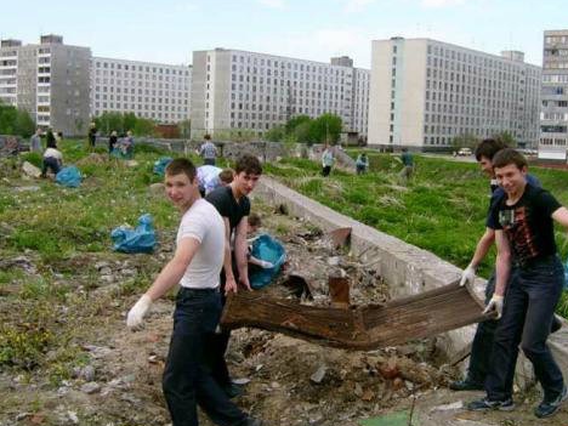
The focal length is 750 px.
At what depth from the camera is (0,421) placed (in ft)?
13.7

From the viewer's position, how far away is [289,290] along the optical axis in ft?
24.1

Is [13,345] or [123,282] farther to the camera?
[123,282]

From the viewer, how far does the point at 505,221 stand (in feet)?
14.0

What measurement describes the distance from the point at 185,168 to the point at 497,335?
202 centimetres

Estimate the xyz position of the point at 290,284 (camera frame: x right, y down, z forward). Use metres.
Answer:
(0.07, 0.70, 7.40)

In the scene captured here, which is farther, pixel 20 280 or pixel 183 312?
pixel 20 280

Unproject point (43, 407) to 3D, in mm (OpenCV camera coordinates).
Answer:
(-1368, 1103, 4336)

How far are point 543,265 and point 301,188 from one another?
45.3ft

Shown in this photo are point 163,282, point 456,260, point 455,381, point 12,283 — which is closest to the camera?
point 163,282

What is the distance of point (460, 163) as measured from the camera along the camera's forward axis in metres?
62.2

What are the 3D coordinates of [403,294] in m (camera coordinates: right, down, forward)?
(1.19, 0.81, 7.51)

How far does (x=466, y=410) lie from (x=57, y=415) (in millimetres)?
2265

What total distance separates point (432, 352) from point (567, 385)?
1.77 meters

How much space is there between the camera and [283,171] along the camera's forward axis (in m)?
22.9

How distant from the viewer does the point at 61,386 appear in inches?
188

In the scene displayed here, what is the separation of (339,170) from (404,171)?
3.10 metres

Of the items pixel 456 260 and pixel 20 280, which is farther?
pixel 456 260

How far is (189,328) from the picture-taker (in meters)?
4.07

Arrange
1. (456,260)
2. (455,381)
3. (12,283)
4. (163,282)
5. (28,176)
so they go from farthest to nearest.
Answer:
(28,176), (456,260), (12,283), (455,381), (163,282)

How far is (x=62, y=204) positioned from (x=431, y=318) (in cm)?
956

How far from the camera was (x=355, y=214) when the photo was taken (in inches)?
545

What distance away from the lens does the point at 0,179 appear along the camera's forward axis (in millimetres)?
18707
